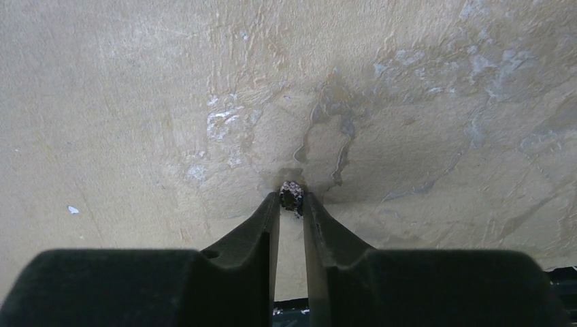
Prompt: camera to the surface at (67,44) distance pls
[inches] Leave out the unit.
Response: 4.8

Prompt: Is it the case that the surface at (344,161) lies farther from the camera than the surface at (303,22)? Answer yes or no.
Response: yes

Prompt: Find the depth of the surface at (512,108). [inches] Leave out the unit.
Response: 4.8

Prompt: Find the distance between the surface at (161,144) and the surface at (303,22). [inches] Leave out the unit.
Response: 3.4

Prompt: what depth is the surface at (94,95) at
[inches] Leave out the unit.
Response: 5.2

